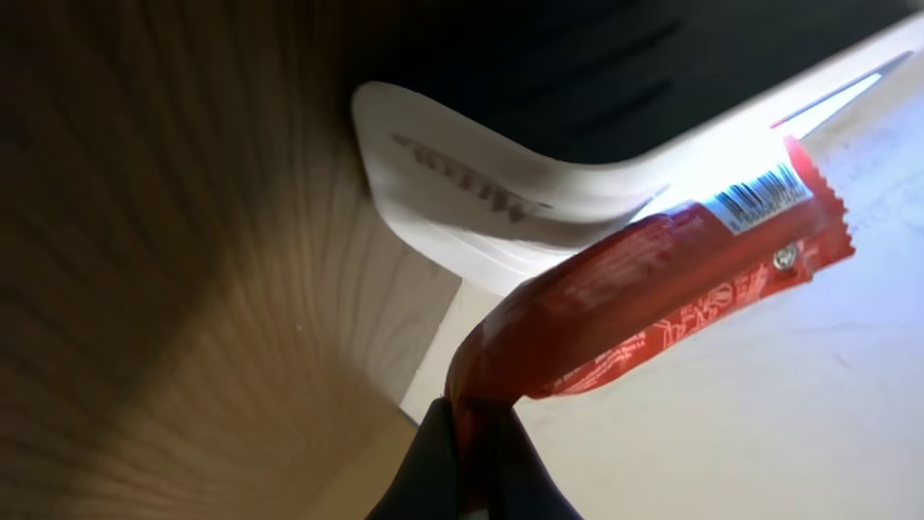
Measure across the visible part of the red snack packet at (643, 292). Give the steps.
Real size ≈ 7.8 cm
Edges: (449, 398), (832, 191)
Apparent size = √((832 − 449)² + (398 − 191)²) = 435 px
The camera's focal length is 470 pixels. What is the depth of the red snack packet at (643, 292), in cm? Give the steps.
Depth = focal length × real size / apparent size = 470 × 7.8 / 435 = 8.4 cm
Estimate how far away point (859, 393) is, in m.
0.24
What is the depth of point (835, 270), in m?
0.21
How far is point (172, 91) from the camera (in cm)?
7.3
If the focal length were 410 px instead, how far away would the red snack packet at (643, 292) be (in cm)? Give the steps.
Depth = focal length × real size / apparent size = 410 × 7.8 / 435 = 7.4 cm
